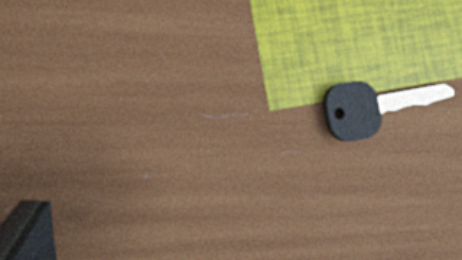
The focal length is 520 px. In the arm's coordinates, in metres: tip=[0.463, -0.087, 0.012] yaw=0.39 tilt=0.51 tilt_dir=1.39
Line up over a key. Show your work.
Key: pixel (368, 107)
Going straight down, the gripper lands at: (196, 207)
Gap right in the image ≈ 0.058 m
Gap up in the image ≈ 0.031 m
Image right, in the arm's axes = (cos(yaw), sin(yaw)) = (cos(0.39), sin(0.39)) = (0.925, 0.380)
Image up, in the arm's axes = (-sin(yaw), cos(yaw)) = (-0.380, 0.925)
Move = gap right × image right + gap up × image up = 0.058 × (0.925, 0.380) + 0.031 × (-0.380, 0.925) = (0.042, 0.051) m
New position = tip + move = (0.463, -0.087) + (0.042, 0.051) = (0.505, -0.036) m
Distance to move = √(0.042² + 0.051²) = 0.066 m
Lined up before moving (within 0.02 m)? 0.066 ≥ 0.02, so no
